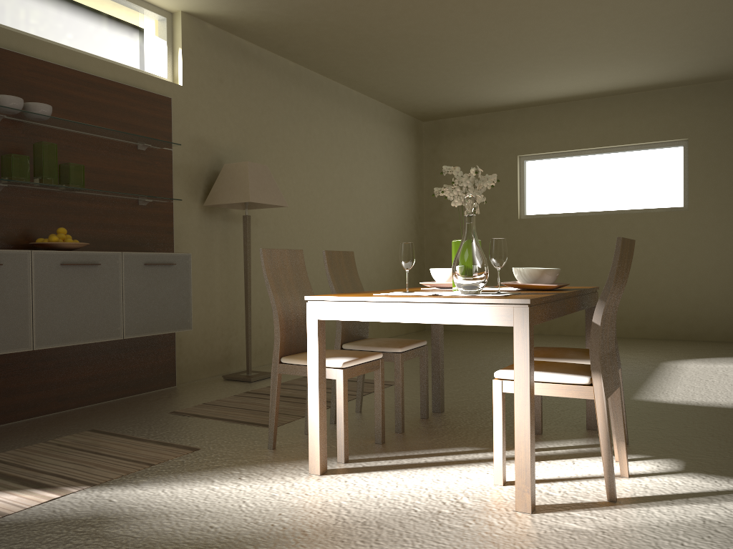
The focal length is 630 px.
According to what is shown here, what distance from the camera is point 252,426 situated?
3.68 m

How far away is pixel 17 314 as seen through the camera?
3.51 m

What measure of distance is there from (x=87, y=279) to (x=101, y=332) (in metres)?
0.35

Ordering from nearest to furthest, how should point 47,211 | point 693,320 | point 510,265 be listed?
1. point 47,211
2. point 693,320
3. point 510,265

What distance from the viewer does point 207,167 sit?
534 cm

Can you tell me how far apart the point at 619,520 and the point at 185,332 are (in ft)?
12.2

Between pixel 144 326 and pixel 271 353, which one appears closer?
pixel 144 326

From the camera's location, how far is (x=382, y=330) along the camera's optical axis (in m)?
8.01

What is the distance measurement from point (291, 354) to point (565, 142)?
606 cm

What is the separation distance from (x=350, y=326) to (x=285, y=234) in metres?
2.70

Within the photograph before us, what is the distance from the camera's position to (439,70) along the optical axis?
6727mm

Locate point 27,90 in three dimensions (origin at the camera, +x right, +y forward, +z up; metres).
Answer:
(-2.10, 3.93, 1.14)

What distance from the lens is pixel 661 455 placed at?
3015 millimetres

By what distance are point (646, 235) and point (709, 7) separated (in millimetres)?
3090

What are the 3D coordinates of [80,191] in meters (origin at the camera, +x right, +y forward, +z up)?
(-1.83, 4.06, 0.53)

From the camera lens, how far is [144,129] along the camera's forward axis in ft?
15.5

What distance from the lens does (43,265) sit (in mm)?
3648

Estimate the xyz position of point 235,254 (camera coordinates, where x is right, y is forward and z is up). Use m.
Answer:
(-1.16, 5.63, 0.17)

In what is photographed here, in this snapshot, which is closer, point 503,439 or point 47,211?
point 503,439

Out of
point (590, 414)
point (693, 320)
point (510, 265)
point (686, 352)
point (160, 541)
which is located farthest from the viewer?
point (510, 265)

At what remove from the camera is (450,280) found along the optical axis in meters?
3.40

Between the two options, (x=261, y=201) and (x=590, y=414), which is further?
(x=261, y=201)

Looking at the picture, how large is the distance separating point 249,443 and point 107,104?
8.68 ft
